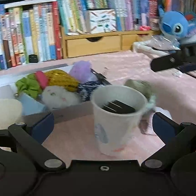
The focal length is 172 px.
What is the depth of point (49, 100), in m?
0.309
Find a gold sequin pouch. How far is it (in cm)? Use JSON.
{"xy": [61, 77], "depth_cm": 39.1}
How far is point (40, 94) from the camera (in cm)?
35.0
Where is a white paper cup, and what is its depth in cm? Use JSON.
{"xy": [117, 118], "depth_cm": 19.7}
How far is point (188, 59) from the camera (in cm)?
15.6
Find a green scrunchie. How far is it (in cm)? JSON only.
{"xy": [28, 86], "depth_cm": 36.0}
